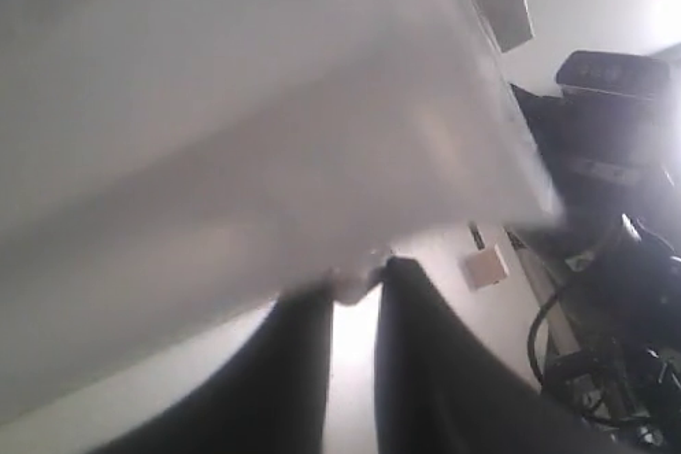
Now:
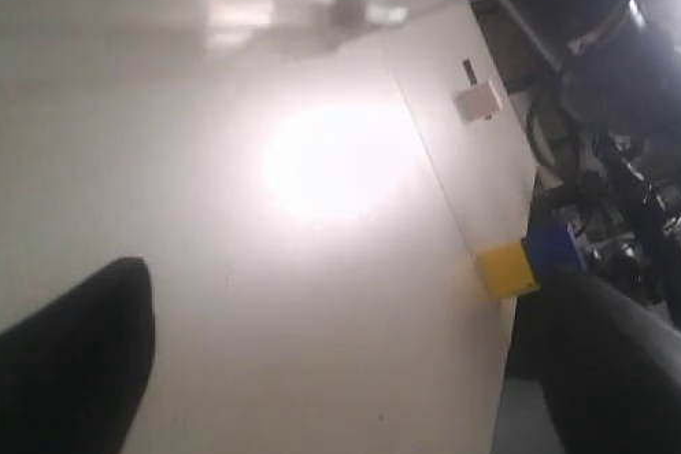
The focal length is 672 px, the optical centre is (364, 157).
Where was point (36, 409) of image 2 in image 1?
on the gripper
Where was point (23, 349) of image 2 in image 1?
on the gripper
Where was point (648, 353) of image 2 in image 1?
on the gripper
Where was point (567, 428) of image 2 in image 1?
on the gripper
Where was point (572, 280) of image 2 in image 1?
on the gripper
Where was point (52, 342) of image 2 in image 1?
on the gripper
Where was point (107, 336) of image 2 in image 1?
on the gripper
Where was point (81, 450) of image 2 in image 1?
on the gripper
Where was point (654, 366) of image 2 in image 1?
on the gripper
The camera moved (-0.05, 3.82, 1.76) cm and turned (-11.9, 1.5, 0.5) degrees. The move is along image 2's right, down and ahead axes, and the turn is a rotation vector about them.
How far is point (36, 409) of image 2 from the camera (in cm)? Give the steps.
In image 1: it moves with the camera, so can't triangulate
Depth by eye ≈ 7.2 cm
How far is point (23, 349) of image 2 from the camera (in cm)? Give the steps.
In image 1: it moves with the camera, so can't triangulate
Depth by eye ≈ 8.6 cm
